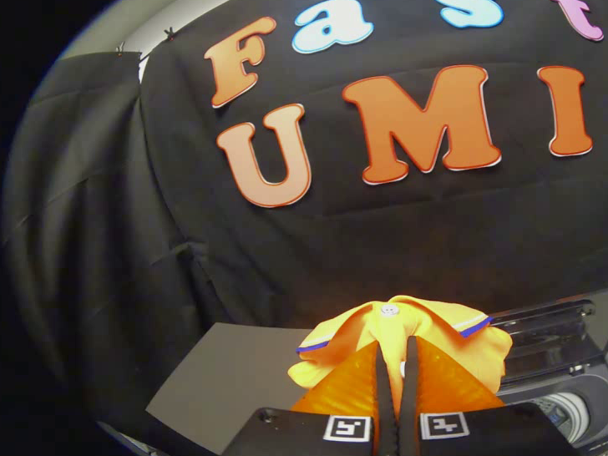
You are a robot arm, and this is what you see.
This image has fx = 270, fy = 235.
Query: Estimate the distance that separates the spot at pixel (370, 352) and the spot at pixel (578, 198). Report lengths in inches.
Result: They're about 30.1 inches apart.
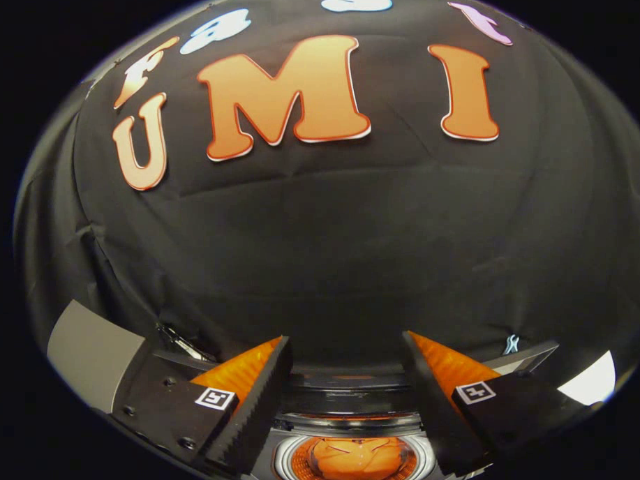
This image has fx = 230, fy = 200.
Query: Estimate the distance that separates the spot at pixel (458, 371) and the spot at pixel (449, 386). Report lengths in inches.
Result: They're about 0.6 inches apart.
